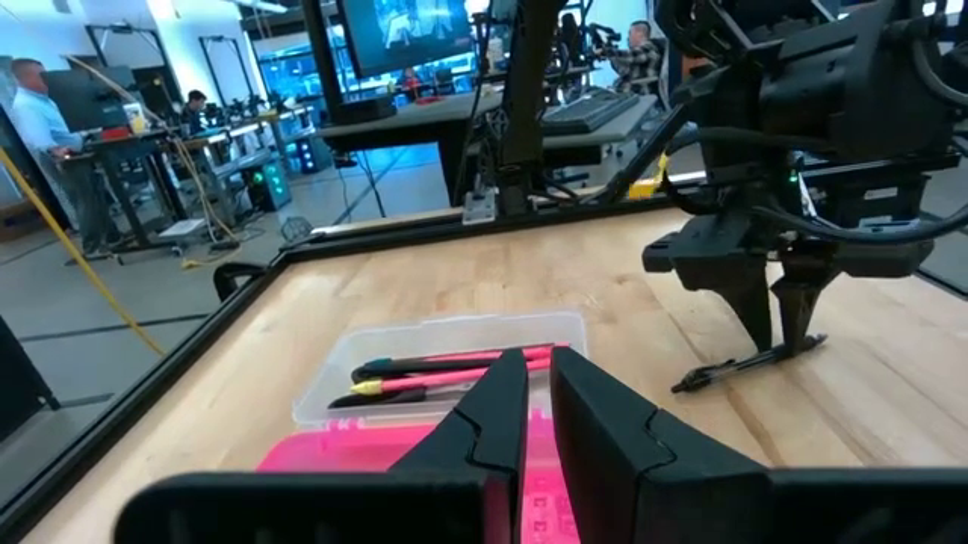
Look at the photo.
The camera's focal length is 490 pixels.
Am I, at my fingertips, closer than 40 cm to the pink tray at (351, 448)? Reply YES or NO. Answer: YES
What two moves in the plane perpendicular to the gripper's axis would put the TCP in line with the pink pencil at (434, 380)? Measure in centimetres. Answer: 5.3 cm to the left, then 15.4 cm down
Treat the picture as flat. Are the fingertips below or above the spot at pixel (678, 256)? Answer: below
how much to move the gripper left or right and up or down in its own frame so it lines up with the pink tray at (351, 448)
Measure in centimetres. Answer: 10.0 cm to the left, then 15.8 cm down
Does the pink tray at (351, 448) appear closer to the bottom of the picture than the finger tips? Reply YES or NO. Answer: YES
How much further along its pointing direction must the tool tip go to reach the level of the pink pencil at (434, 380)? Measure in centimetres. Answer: ~24.1 cm
